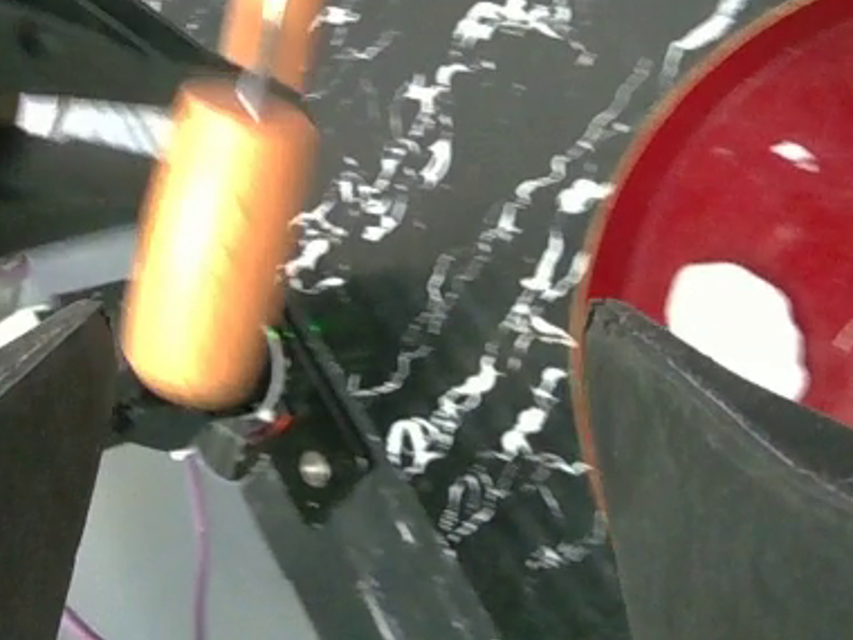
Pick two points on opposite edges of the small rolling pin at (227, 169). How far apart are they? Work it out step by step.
Actual span ≈ 2.9 cm
Opposite edges: (165, 153), (308, 191)
Apparent span = sqrt((308 - 165)^2 + (191 - 153)^2) = 148 px
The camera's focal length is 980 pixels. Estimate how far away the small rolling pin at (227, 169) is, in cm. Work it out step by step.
Depth = focal length * actual span / apparent span = 980 * 2.9 / 148 = 19.2 cm
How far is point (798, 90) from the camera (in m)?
0.381
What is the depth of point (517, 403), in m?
0.477
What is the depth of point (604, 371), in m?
0.135
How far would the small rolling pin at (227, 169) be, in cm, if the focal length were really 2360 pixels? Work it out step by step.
Depth = focal length * actual span / apparent span = 2360 * 2.9 / 148 = 46.2 cm
